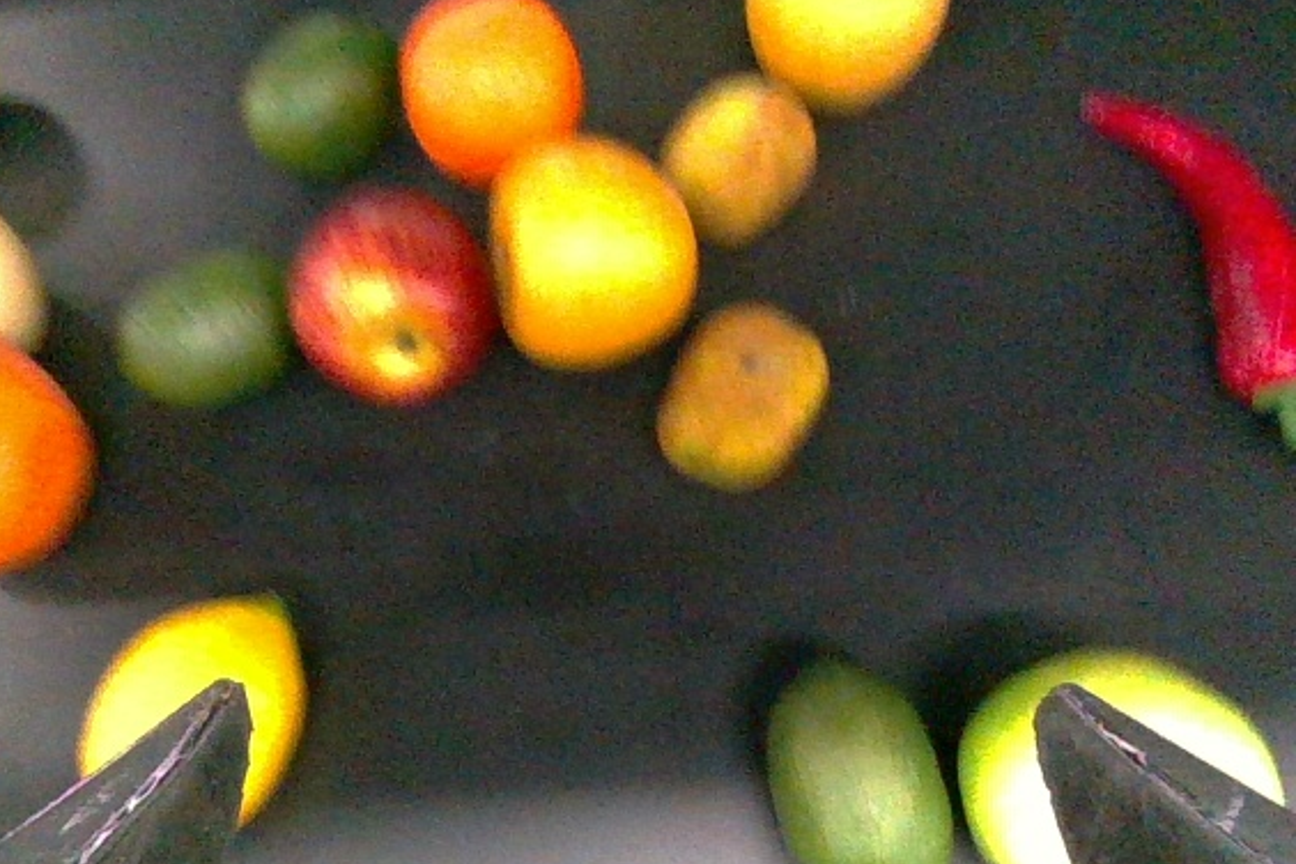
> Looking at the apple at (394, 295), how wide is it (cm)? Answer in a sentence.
From the image, the width of the apple at (394, 295) is estimated at 7.0 cm.
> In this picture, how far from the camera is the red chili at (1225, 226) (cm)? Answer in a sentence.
From the viewpoint of this photo, the red chili at (1225, 226) is 33.5 cm away.
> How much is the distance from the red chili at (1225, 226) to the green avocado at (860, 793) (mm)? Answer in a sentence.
distance from the red chili at (1225, 226) to the green avocado at (860, 793) is roughly 259 mm
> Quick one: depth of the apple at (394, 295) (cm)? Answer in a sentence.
From the viewpoint of this photo, the apple at (394, 295) is 30.7 cm away.
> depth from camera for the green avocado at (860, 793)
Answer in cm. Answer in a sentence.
The z-distance from the camera to the green avocado at (860, 793) is 25.3 cm.
